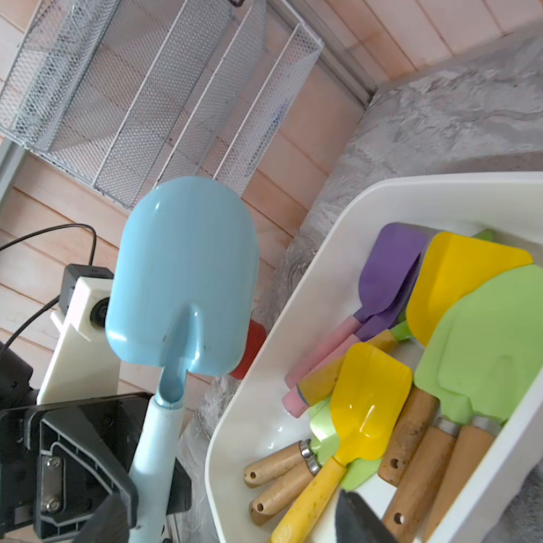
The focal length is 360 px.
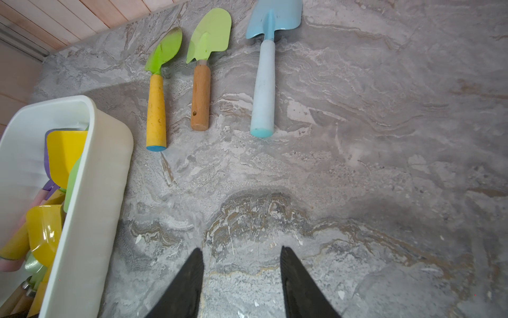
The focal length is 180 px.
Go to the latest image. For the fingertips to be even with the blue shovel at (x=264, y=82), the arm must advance 5.5 inches.
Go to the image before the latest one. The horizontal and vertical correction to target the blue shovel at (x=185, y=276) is 0.9 inches to the left and 1.2 inches up.
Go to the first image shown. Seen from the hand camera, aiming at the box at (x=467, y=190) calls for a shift up.
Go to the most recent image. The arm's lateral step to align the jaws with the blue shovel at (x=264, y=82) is 0.8 inches to the right.
